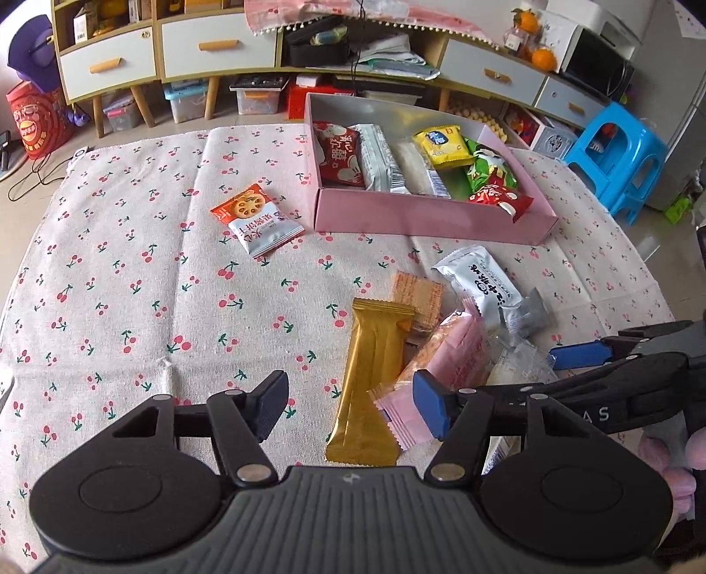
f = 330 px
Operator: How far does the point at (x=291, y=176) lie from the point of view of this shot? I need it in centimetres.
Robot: Looks like 30.5 centimetres.
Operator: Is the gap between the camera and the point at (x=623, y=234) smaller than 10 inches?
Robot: no
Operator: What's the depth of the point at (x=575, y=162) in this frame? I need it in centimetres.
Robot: Roughly 110.7 centimetres.
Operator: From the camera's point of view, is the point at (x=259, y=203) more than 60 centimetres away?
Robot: no
